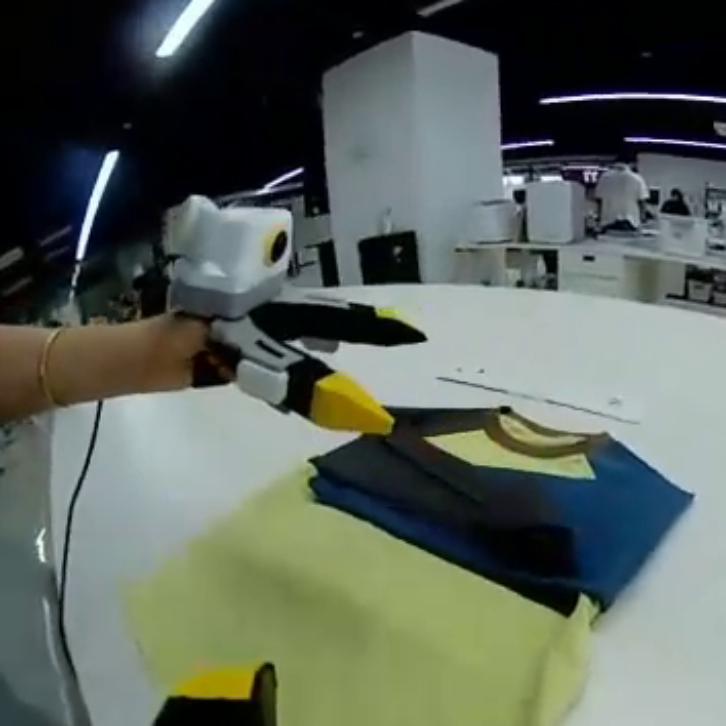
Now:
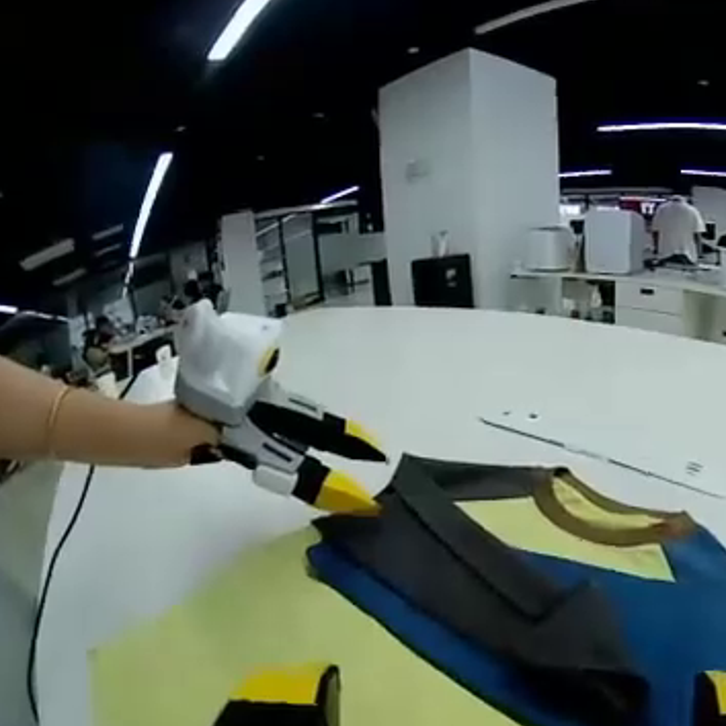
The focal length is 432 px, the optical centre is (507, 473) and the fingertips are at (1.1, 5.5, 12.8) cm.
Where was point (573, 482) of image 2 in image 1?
[515, 417]
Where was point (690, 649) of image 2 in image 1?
[607, 522]
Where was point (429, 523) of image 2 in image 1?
[404, 452]
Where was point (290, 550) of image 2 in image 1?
[292, 483]
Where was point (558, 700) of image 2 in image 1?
[507, 555]
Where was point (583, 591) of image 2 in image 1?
[523, 487]
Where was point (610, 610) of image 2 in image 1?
[544, 498]
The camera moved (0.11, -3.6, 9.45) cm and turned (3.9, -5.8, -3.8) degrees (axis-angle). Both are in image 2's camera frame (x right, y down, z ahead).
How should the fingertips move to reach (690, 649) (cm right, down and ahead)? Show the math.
Match in image 1: (607, 522)
Lens distortion: too large to triangulate
Depth ~ 21.6 cm
Right of the camera ~ 10.4 cm
Down from the camera ~ 10.0 cm
Offset = (right, down, depth) - fingertips = (10.4, 10.0, 21.6) - (1.1, 5.5, 12.8) = (9.3, 4.5, 8.8) cm
Is that point where the fingertips would close? no
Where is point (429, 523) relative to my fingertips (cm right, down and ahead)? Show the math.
Match in image 1: (404, 452)
Lens distortion: small
Without the rotation = (404, 452) rotated by (-3.9, 5.8, 3.8) degrees = (450, 476)
Parallax in y = 476 - 523 = -47 px
Pixels from centre = 476 - 473 = 3 px
Depth = (focal length * move down - pixels from centre * move ahead) / parallax = (432 * (-3.6) - 3 * 9.45) / (-47) = (-1555.2 - 28.35) / (-47) = -1583.55 / (-47) = 33.7 cm
Right of the camera = (x - centre x) * depth / focal length = (429 - 507) * 33.7 / 432 = -6.1 cm
Down from the camera = (y - centre y) * depth / focal length = (523 - 473) * 33.7 / 432 = 3.9 cm
Offset = (right, down, depth) - fingertips = (-6.1, 3.9, 33.7) - (1.1, 5.5, 12.8) = (-7.2, -1.6, 20.9) cm
Is that point where the fingertips would close? no
